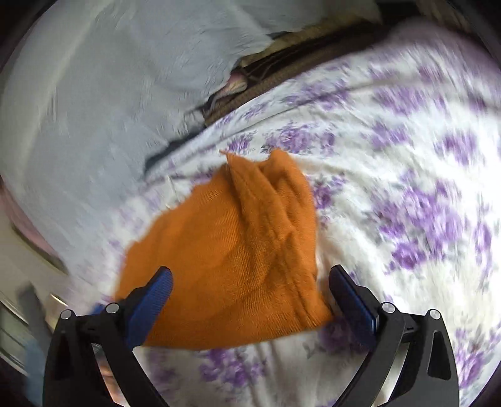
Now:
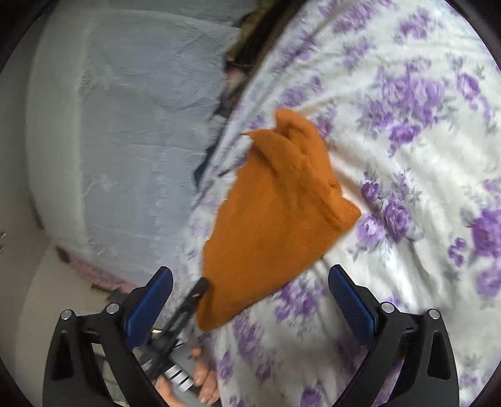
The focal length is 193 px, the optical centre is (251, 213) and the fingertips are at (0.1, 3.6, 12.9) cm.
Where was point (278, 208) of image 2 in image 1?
[237, 266]
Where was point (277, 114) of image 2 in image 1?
[272, 152]
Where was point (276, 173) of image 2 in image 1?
[245, 223]
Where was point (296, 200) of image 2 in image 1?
[264, 274]
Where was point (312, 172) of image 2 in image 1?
[297, 254]
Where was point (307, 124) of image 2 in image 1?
[303, 184]
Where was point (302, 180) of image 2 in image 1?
[281, 257]
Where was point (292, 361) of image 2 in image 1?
out of view
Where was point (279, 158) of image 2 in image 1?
[256, 208]
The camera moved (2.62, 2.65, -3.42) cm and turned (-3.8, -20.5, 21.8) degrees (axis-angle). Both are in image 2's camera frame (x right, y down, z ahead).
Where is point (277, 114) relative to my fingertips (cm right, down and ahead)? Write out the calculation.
Match in image 1: (272, 152)
Lens distortion: significant, but it mostly cancels in the depth
With the camera's turn undone = (272, 152) rotated by (3.8, 20.5, -21.8) degrees = (317, 114)
Parallax in x = 317 - 277 = 40 px
Pixels from centre = 317 - 251 = 66 px
Depth = (focal length × move right - pixels from centre × move ahead) / parallax = (193 × 2.62 - 66 × (-3.42)) / 40 = (505.66 - (-225.72)) / 40 = 731.38 / 40 = 18.3 cm
Right of the camera ≈ 2.7 cm
Down from the camera ≈ -10.4 cm
Offset = (right, down, depth) - fingertips = (2.7, -10.4, 18.3) - (0.1, 3.6, 12.9) = (2.6, -14.0, 5.4) cm
If I closed now, would that point be between the fingertips? no
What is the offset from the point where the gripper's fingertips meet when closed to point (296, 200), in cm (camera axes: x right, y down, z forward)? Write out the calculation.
Match in image 1: (264, 274)
Lens distortion: small
With the camera's turn undone = (264, 274) rotated by (3.8, 20.5, -21.8) degrees = (358, 243)
Parallax in x = 358 - 296 = 62 px
Pixels from centre = 358 - 251 = 107 px
Depth = (focal length × move right - pixels from centre × move ahead) / parallax = (193 × 2.62 - 107 × (-3.42)) / 62 = (505.66 - (-365.94)) / 62 = 871.6 / 62 = 14.1 cm
Right of the camera = (x - centre x) × depth / focal length = (296 - 251) × 14.1 / 193 = 3.3 cm
Down from the camera = (y - centre y) × depth / focal length = (200 - 213) × 14.1 / 193 = -0.9 cm
Offset = (right, down, depth) - fingertips = (3.3, -0.9, 14.1) - (0.1, 3.6, 12.9) = (3.2, -4.5, 1.2) cm
If I closed now, would that point be between the fingertips? no
